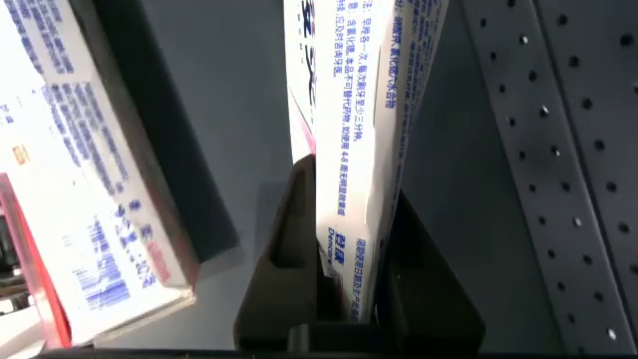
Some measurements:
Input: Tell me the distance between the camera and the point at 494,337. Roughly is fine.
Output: 0.23 m
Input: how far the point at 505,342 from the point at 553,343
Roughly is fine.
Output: 0.04 m
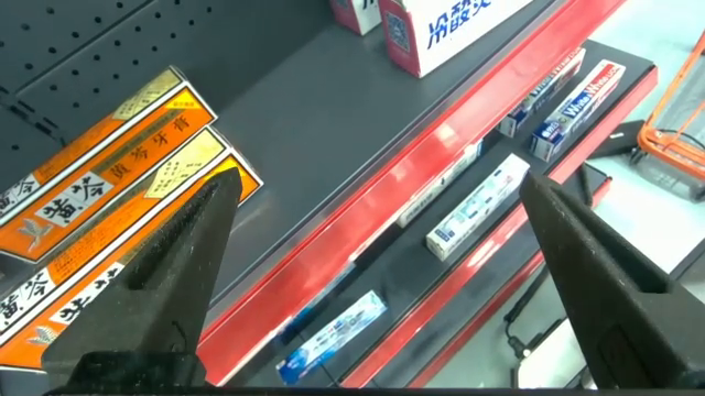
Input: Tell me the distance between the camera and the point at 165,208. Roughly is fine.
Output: 0.23 m
